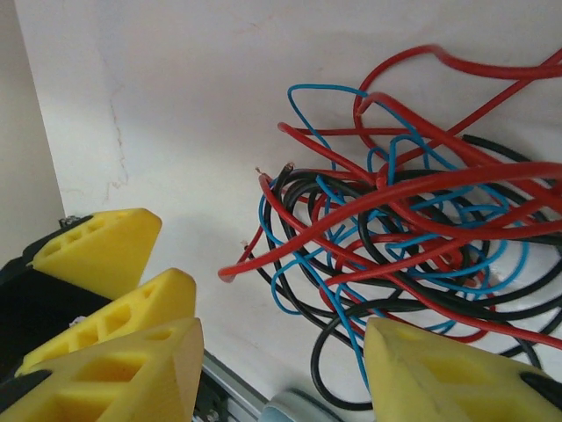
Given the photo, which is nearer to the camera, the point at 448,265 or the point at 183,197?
the point at 448,265

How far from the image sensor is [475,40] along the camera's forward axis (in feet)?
0.437

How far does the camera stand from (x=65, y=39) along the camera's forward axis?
1.123 ft

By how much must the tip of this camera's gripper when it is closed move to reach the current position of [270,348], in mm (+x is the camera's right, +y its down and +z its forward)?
(-9, 79, 189)

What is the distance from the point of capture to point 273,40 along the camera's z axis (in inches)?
7.52

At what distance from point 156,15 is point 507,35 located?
0.732 ft

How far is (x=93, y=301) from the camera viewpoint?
0.633 feet

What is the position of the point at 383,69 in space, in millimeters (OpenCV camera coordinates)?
(48, -65, 157)

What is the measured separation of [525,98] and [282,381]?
0.257 metres

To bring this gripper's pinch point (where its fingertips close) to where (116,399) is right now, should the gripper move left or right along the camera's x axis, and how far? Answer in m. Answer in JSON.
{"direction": "left", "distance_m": 0.029}

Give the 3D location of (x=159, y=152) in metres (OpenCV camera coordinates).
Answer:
(-0.104, -0.050, 0.297)

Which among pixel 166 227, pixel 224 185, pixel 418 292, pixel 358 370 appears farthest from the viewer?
pixel 166 227

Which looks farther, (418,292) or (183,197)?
(183,197)

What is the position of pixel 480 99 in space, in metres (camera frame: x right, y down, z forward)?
(0.081, -0.045, 0.138)

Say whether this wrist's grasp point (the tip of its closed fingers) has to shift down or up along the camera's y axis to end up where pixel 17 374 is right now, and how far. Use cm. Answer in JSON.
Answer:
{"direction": "down", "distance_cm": 2.8}

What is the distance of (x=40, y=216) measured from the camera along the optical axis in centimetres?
54.0

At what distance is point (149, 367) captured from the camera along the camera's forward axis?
6.6 cm

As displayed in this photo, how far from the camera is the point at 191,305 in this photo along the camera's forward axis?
14.2 centimetres

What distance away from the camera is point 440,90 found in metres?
0.146

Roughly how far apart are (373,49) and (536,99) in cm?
6.9

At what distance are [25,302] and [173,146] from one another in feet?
0.505

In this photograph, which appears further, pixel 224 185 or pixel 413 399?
pixel 224 185

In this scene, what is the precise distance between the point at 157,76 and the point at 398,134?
19.6 cm

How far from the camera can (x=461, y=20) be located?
13.4 cm

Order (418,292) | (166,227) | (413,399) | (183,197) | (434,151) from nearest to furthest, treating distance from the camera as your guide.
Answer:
(413,399) → (418,292) → (434,151) → (183,197) → (166,227)

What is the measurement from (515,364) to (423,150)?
10.4cm

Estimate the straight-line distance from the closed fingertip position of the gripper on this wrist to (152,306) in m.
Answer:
0.058
